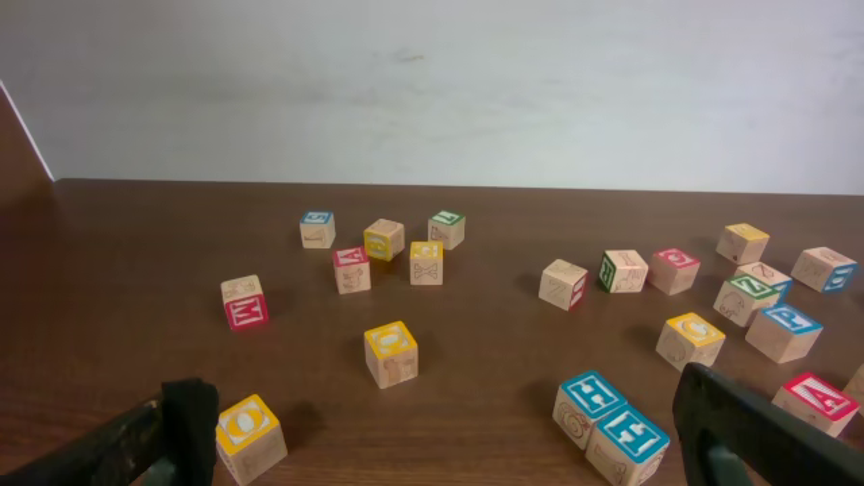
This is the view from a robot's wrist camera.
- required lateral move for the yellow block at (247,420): Left
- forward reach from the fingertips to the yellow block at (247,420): 11 cm
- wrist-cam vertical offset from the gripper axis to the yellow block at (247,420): 13 cm down
